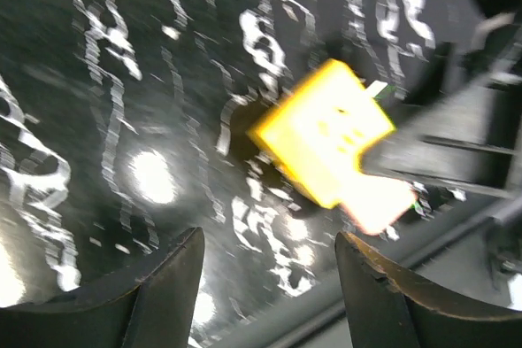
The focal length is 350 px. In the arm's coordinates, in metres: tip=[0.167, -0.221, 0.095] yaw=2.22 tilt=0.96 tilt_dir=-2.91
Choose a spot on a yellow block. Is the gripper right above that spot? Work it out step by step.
Yellow block: at (321, 127)
Where the gripper would land: (204, 223)
Error right in the picture ~ 0.043 m
Error up in the picture ~ 0.057 m
Picture right, in the arm's axes = (cos(yaw), sin(yaw)) = (cos(2.22), sin(2.22)) = (-0.605, 0.797)
Picture up, in the arm's axes = (-sin(yaw), cos(yaw)) = (-0.797, -0.605)
Move = error right * picture right + error up * picture up = 0.043 * (-0.605, 0.797) + 0.057 * (-0.797, -0.605) = (-0.071, 0.000) m
New position = tip + move = (0.167, -0.221) + (-0.071, 0.000) = (0.096, -0.221) m
Length of the move = sqrt((-0.071)**2 + 0.000**2) = 0.071 m
Lined up (within 0.02 m)? 0.071 >= 0.02, so no
